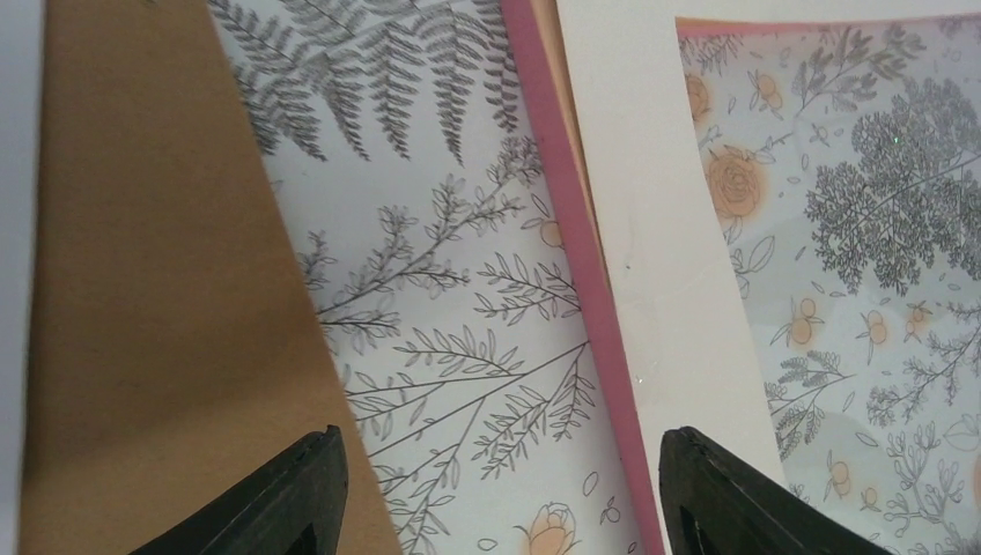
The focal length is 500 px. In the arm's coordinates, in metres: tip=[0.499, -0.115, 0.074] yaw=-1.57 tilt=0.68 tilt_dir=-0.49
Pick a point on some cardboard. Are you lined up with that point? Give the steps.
Cardboard: pixel (182, 380)
Where the gripper would land if lowered straight down: (430, 419)
Gap right in the image ~ -0.067 m
Gap up in the image ~ 0.013 m
Image right, in the arm's axes = (cos(yaw), sin(yaw)) = (cos(-1.57), sin(-1.57)) = (0.001, -1.000)
Image up, in the arm's axes = (-sin(yaw), cos(yaw)) = (1.000, 0.001)
Move = gap right * image right + gap up * image up = -0.067 * (0.001, -1.000) + 0.013 * (1.000, 0.001) = (0.013, 0.067) m
Goal = tip + move = (0.499, -0.115) + (0.013, 0.067) = (0.512, -0.048) m
Distance to move = sqrt(0.013**2 + 0.067**2) = 0.068 m
Lined up (within 0.02 m)? 0.068 >= 0.02, so no
